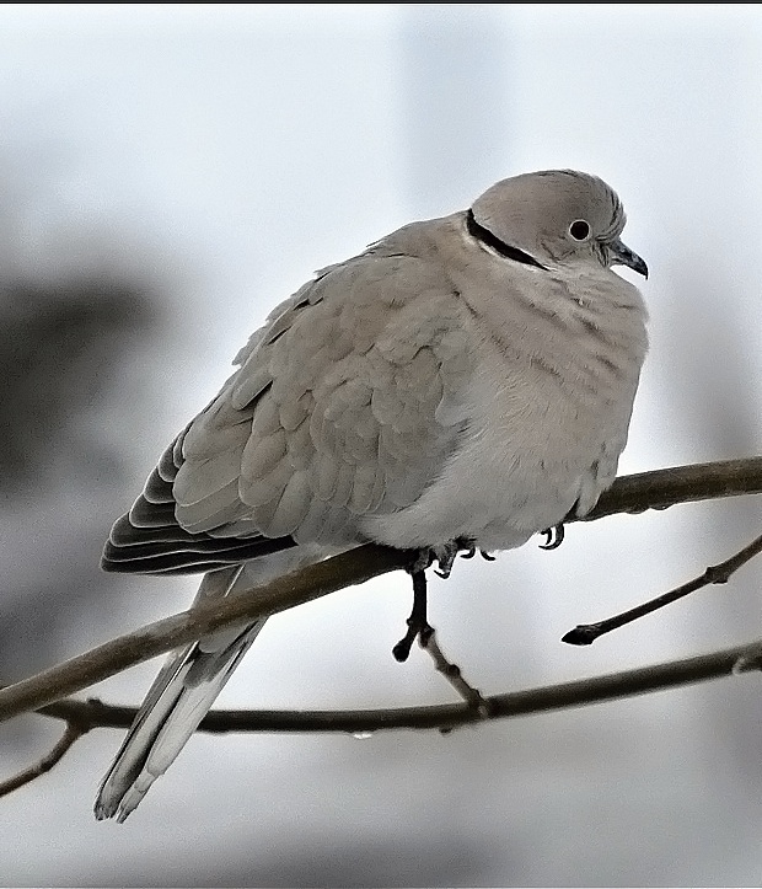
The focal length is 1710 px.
Looking at the thin twig at (454, 674), how wide is it, in mm? Leave out the unit.
Answer:
6
How wide must the gripper open to fit around the bird, in mm? Leave out the unit.
Answer:
124
Need the bird's length. I need it in mm. Leave out the unit.
Answer:
295
camera to the thin twig at (454, 674) distance pls
I need it in mm. Leave out the unit.
Answer:
607
If I drew a straight line from the bird at (395, 421) to the thin twig at (454, 674), how long would it be, in mm? Leave out the unit.
Answer:
96
